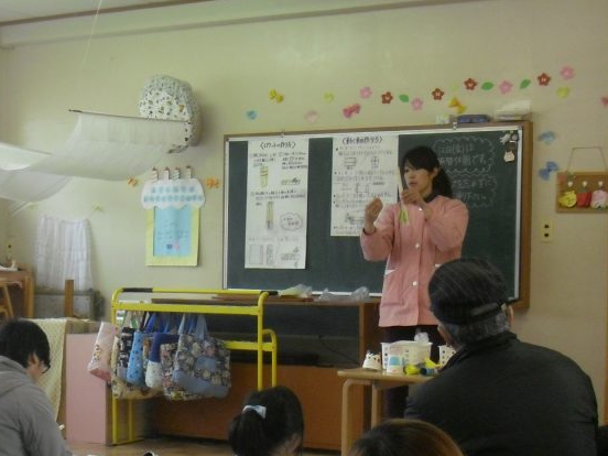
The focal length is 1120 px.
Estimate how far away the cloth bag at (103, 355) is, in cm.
680.9
